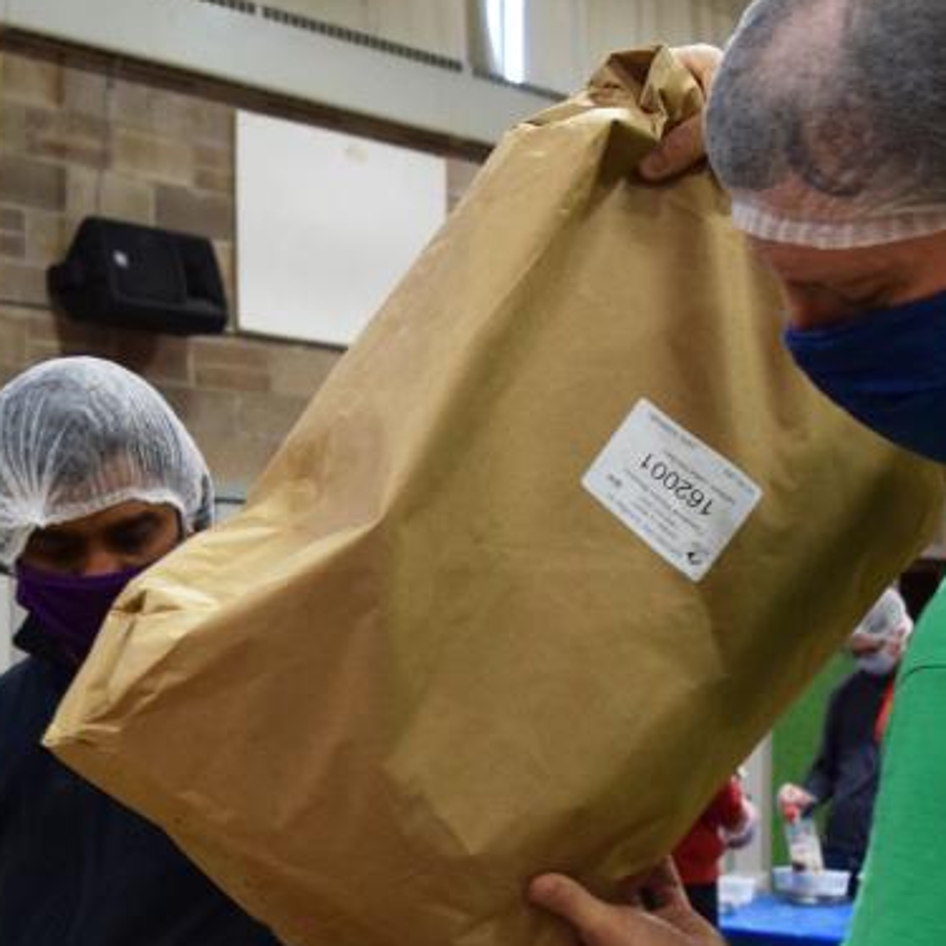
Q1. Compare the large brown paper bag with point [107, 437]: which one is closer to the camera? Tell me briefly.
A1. The large brown paper bag, it seems.

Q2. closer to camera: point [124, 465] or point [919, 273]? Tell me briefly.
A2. I'd say point [919, 273].

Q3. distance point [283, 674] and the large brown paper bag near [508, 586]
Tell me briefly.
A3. Straight line: 0.17 m.

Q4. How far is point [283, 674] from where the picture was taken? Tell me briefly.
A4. It's about 1.86 m away.

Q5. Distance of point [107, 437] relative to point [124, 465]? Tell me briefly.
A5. About 0.04 m, straight-line.

